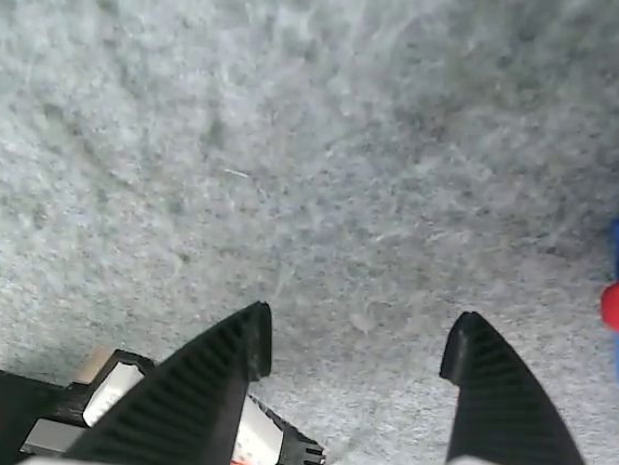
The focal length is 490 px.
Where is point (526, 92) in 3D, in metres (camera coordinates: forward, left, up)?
(0.120, -0.053, 0.034)

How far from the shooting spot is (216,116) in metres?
0.141

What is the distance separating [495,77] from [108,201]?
131 millimetres

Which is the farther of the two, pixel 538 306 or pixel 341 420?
pixel 341 420

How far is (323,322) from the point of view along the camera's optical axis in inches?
7.74

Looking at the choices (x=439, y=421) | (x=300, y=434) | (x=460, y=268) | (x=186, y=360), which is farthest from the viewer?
(x=300, y=434)

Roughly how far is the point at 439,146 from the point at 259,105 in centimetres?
5.1

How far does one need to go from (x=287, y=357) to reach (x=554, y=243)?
0.397 ft

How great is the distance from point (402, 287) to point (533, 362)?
0.210 feet

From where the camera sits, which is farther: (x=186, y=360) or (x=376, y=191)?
(x=376, y=191)

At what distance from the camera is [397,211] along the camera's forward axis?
15.2 centimetres

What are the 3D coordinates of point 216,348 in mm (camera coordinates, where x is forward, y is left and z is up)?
(110, 21, -26)

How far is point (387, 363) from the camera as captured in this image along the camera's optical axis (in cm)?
20.8

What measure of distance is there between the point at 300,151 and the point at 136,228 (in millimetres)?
74

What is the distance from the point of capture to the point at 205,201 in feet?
0.539

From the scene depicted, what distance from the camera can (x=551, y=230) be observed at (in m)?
0.146

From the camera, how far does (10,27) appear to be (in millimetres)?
135

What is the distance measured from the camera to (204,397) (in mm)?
97

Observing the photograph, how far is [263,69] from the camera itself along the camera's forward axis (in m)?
0.129

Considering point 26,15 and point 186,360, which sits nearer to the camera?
point 186,360

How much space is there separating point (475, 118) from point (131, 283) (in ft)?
0.486

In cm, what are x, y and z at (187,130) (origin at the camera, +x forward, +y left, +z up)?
(14.7, 3.7, 3.1)

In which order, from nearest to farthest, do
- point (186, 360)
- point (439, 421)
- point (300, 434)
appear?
point (186, 360)
point (439, 421)
point (300, 434)
